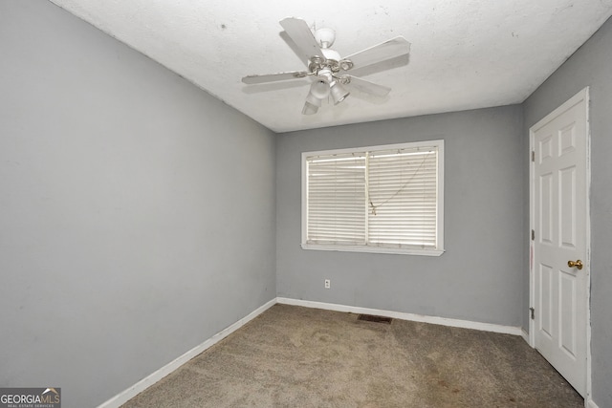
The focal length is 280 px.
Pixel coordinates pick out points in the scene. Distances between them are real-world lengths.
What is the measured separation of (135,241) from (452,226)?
3.27 meters

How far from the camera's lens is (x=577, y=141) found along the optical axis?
6.81 feet

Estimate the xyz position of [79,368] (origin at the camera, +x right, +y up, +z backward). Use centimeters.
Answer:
(-139, -101, -170)

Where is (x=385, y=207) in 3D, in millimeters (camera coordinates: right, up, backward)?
(1044, -50, -3598)

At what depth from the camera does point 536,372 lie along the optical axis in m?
2.34

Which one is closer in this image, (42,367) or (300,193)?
(42,367)

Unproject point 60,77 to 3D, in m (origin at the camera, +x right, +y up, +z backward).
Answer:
(-1.45, 0.74, -1.62)

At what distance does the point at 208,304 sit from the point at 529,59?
3542mm

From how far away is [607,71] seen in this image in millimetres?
1742

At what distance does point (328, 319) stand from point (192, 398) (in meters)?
1.82

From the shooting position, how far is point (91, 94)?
1775 millimetres

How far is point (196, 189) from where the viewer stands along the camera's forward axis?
263 centimetres

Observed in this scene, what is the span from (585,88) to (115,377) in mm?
3856

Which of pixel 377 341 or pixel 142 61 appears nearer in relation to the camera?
pixel 142 61

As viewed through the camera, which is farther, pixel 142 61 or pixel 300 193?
pixel 300 193

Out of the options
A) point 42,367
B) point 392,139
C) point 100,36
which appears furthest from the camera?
point 392,139

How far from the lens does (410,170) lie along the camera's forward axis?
3.48m

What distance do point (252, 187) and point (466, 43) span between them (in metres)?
2.58

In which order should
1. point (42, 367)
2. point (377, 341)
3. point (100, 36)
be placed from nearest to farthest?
1. point (42, 367)
2. point (100, 36)
3. point (377, 341)

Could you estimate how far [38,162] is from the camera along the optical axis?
1521mm

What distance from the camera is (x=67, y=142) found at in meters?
1.65

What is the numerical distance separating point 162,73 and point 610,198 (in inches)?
131

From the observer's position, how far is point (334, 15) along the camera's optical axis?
1.68 metres
